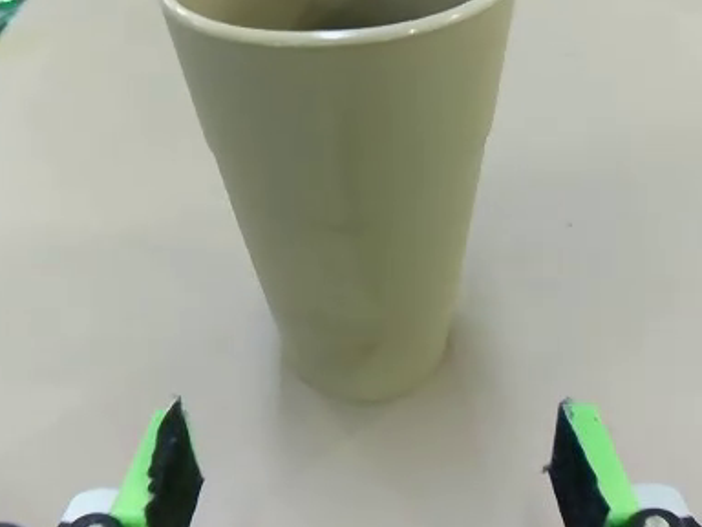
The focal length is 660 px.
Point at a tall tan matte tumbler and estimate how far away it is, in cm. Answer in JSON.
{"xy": [364, 48], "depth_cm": 12.6}
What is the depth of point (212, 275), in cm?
28.2
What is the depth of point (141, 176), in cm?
32.9
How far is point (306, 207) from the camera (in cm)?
16.2
